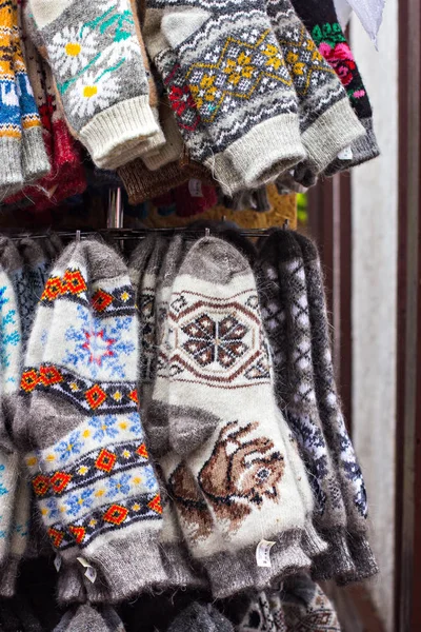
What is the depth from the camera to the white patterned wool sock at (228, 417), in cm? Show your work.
Edge pixels: (181, 263), (267, 584)
Real size parallel to the image plane: about 33.3 cm
Apparent size = sqrt((267 - 181)^2 + (584 - 263)^2) = 332 px
Focal length: about 1520 px
Distance = focal length * real size / apparent size = 1520 * 33.3 / 332 = 152.5 cm
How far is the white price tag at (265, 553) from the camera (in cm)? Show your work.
Edge pixels: (266, 540), (261, 567)
Real size parallel to the image plane: about 2.8 cm
Apparent size = sqrt((266 - 261)^2 + (567 - 540)^2) = 27 px
Distance = focal length * real size / apparent size = 1520 * 2.8 / 27 = 157.6 cm
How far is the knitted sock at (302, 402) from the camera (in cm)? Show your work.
Edge pixels: (271, 231), (328, 577)
Real size parallel to the image plane: about 37.6 cm
Apparent size = sqrt((328 - 271)^2 + (577 - 231)^2) = 351 px
Distance = focal length * real size / apparent size = 1520 * 37.6 / 351 = 162.8 cm
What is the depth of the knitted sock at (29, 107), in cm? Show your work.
Edge pixels: (20, 5), (27, 184)
Real size parallel to the image plane: about 17.9 cm
Apparent size = sqrt((27 - 20)^2 + (184 - 5)^2) = 179 px
Distance = focal length * real size / apparent size = 1520 * 17.9 / 179 = 152.0 cm
